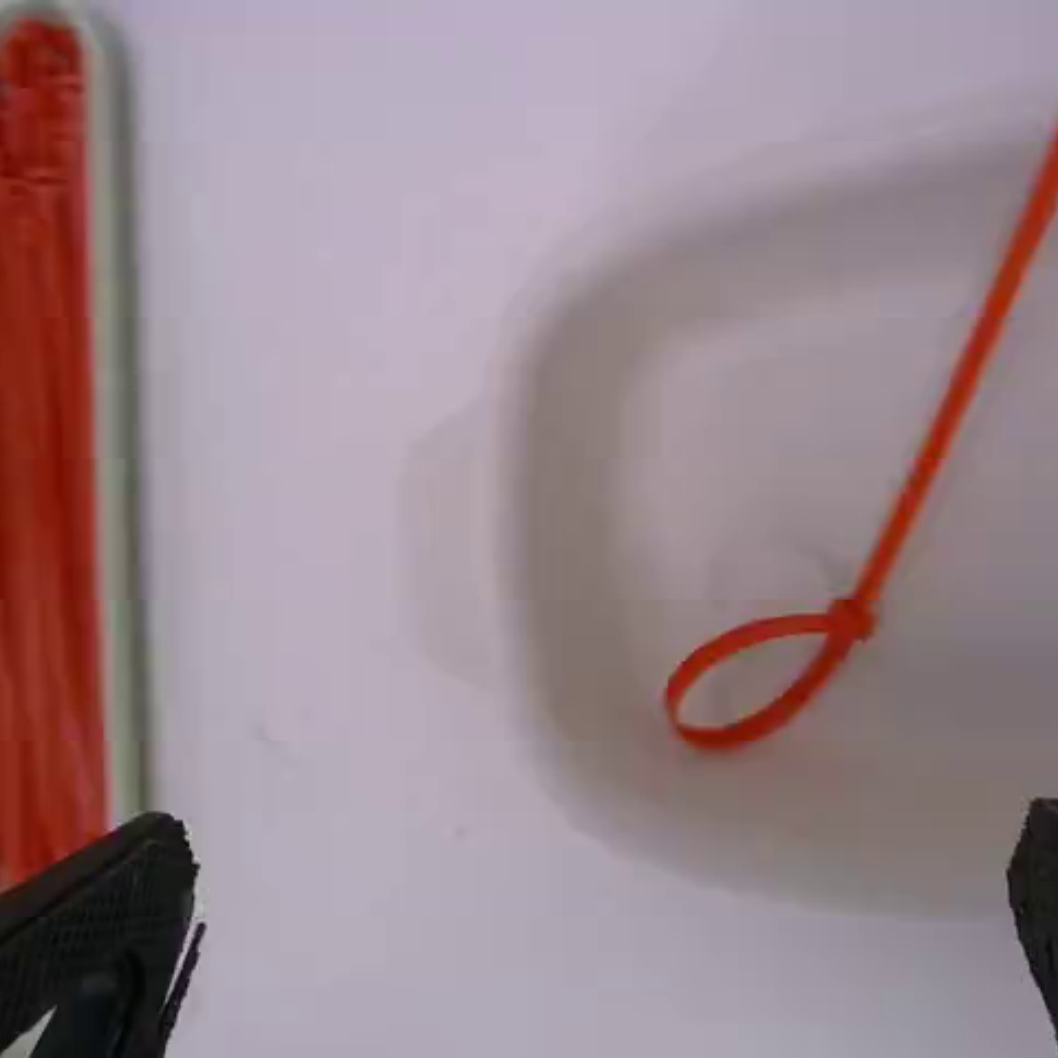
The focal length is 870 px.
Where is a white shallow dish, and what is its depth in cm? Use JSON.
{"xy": [737, 364], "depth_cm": 21.2}
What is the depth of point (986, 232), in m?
0.190
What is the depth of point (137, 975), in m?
0.084
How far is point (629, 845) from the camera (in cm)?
22.6
